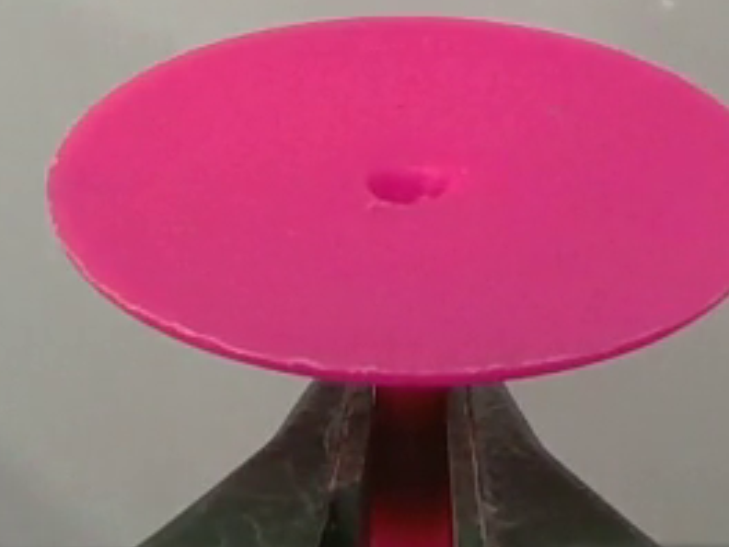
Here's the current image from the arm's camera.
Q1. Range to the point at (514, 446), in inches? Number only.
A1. 4.2

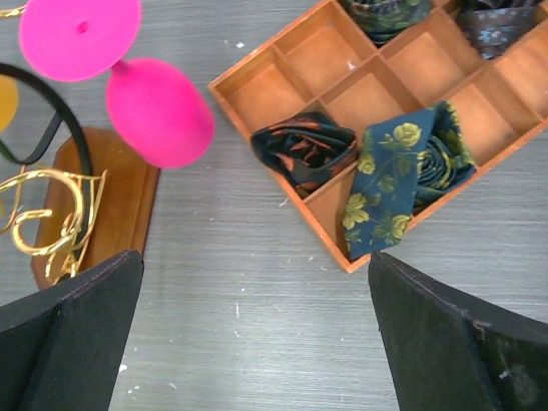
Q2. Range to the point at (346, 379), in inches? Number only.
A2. 17.1

